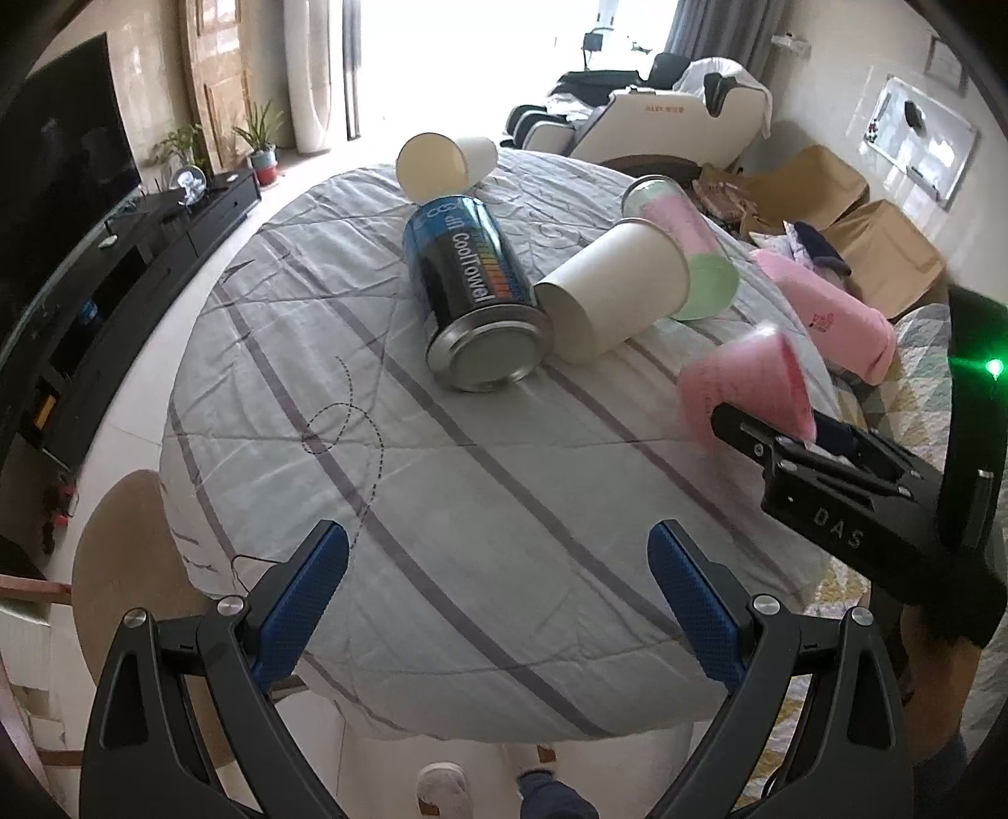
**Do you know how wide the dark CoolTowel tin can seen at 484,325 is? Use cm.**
5 cm

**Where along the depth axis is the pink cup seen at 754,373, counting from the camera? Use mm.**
150 mm

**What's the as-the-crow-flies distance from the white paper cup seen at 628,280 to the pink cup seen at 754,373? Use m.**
0.09 m

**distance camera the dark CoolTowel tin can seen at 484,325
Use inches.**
7 in

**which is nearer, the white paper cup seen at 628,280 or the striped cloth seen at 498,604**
the striped cloth

